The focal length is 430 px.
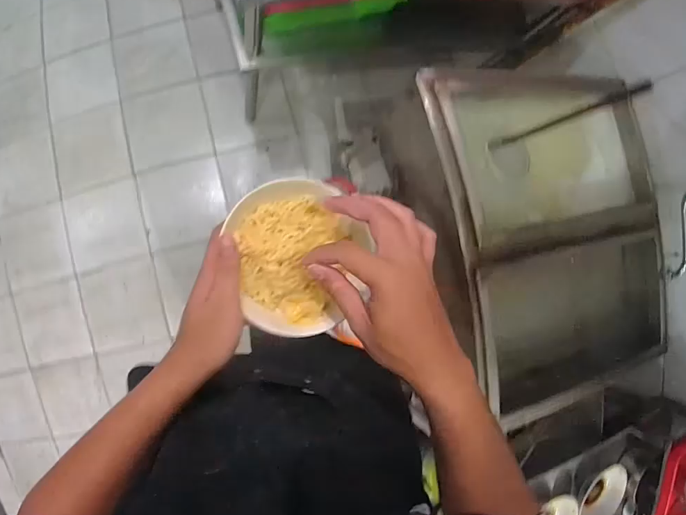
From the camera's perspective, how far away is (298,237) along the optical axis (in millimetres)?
424

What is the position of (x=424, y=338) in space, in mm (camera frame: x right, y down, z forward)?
(68, 64, 341)

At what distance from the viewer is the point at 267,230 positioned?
41.3 cm

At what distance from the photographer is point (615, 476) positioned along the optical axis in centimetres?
75.7

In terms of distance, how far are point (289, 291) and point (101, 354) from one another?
1.27 meters

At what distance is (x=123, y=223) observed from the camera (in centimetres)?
138.0

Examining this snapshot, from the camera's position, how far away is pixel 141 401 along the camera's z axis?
1.120ft

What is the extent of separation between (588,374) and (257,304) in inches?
39.75

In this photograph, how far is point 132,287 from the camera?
1.38m

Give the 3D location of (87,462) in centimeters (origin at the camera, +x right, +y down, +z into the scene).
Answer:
(-22.8, 18.8, 30.8)

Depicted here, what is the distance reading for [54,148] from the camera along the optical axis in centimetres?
131.3

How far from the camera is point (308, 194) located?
1.423 ft

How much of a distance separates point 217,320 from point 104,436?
15.8 centimetres

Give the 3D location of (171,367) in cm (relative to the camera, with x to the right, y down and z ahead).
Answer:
(-15.2, 9.8, 35.2)

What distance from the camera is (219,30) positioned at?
142.0 cm
